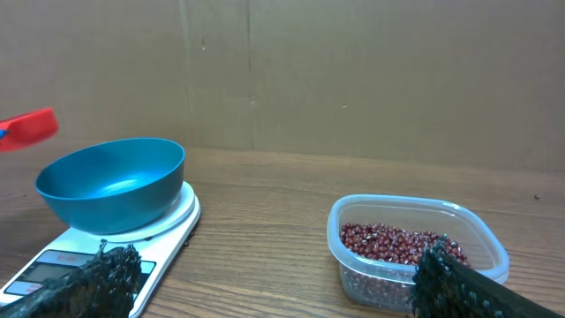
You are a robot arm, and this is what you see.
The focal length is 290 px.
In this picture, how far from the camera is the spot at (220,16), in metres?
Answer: approx. 0.553 m
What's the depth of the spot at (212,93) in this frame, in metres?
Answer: approx. 0.620 m
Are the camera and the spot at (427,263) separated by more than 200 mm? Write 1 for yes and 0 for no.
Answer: 0
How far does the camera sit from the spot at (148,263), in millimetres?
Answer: approx. 313 mm
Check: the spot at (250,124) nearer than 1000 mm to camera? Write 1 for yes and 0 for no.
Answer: 1
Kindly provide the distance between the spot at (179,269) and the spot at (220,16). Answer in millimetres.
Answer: approx. 460 mm
